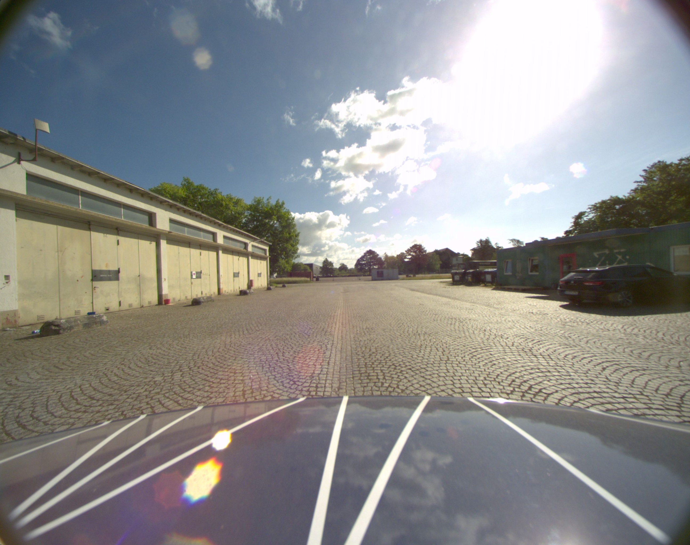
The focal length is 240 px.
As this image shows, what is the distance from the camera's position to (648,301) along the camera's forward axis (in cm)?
827

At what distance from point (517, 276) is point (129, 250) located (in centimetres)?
2390

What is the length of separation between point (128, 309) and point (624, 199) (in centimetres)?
4860

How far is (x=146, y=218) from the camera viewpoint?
12.5 meters

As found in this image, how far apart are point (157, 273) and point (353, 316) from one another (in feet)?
35.5

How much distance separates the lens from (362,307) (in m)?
11.4

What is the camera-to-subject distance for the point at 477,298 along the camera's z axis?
1336 cm

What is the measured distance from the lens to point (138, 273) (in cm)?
1152

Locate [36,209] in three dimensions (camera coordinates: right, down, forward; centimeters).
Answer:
(-977, -207, 763)

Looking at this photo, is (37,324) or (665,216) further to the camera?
(665,216)

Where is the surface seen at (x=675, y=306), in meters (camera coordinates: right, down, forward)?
(11.14, 1.08, 8.20)

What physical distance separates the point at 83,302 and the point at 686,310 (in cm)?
2050

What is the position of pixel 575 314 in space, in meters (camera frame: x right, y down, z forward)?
(7.55, 1.30, 7.99)

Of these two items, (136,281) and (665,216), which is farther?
(665,216)

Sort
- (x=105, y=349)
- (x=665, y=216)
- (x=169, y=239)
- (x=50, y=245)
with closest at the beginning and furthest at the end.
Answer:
(x=105, y=349) < (x=50, y=245) < (x=169, y=239) < (x=665, y=216)

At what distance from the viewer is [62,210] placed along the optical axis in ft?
26.6

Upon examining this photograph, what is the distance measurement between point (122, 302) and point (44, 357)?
22.1 feet

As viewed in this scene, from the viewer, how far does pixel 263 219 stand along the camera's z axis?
38376mm

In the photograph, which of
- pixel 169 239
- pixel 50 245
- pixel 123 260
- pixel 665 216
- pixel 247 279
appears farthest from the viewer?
pixel 665 216

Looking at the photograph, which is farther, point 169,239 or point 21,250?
point 169,239

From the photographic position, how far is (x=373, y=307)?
1112cm

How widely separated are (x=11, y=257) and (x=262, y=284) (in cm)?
2138

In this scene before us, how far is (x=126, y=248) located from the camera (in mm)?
10930
